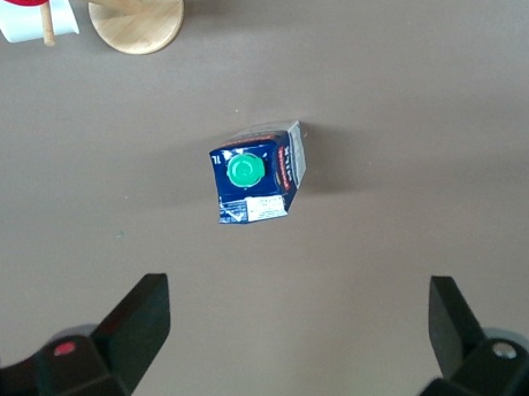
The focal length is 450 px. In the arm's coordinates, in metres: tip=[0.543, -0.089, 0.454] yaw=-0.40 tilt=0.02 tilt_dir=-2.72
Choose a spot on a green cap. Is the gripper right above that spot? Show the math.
Green cap: at (245, 170)
Spot straight below the gripper: (325, 144)
Offset right in the picture: about -0.072 m
Offset up in the picture: about 0.001 m
Picture right, in the arm's axes = (cos(yaw), sin(yaw)) = (cos(-0.40), sin(-0.40)) = (0.921, -0.389)
Picture up, in the arm's axes = (-sin(yaw), cos(yaw)) = (0.389, 0.921)
Move = offset right * picture right + offset up * picture up = -0.072 * (0.921, -0.389) + 0.001 * (0.389, 0.921) = (-0.066, 0.029) m
Goal = tip + move = (0.543, -0.089) + (-0.066, 0.029) = (0.477, -0.060) m
Distance to move = sqrt((-0.066)^2 + 0.029^2) = 0.072 m
Lined up (within 0.02 m)? 0.072 >= 0.02, so no
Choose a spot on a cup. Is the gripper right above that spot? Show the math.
Cup: at (20, 23)
Spot straight below the gripper: (325, 144)
Offset right in the picture: about -0.298 m
Offset up in the picture: about 0.148 m
Picture right, in the arm's axes = (cos(yaw), sin(yaw)) = (cos(-0.40), sin(-0.40)) = (0.921, -0.389)
Picture up, in the arm's axes = (-sin(yaw), cos(yaw)) = (0.389, 0.921)
Move = offset right * picture right + offset up * picture up = -0.298 * (0.921, -0.389) + 0.148 * (0.389, 0.921) = (-0.217, 0.252) m
Goal = tip + move = (0.543, -0.089) + (-0.217, 0.252) = (0.326, 0.163) m
Distance to move = sqrt((-0.217)^2 + 0.252^2) = 0.333 m
Lined up (within 0.02 m)? 0.333 >= 0.02, so no
